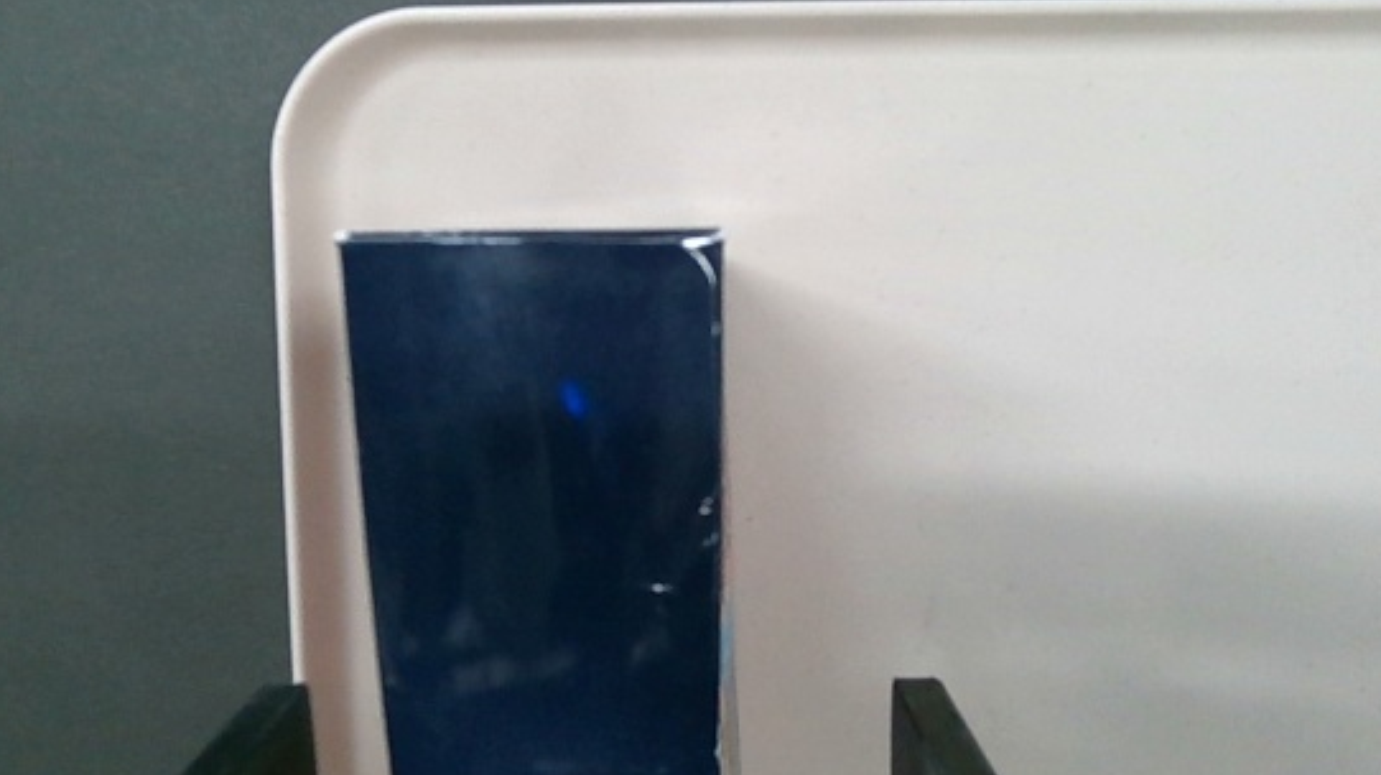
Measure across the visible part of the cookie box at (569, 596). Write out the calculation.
Real size ≈ 6.0 cm
Endpoints: (373, 596), (719, 596)
Size in pixels = 719 - 373 = 346 px
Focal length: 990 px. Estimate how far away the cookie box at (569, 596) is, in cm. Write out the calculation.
Distance = focal length * real size / size in pixels = 990 * 6.0 / 346 = 17.2 cm
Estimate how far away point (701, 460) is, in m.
0.163
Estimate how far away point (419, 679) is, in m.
0.172
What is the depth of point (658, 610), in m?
0.166
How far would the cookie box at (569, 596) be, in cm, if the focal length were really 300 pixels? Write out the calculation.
Distance = focal length * real size / size in pixels = 300 * 6.0 / 346 = 5.2 cm
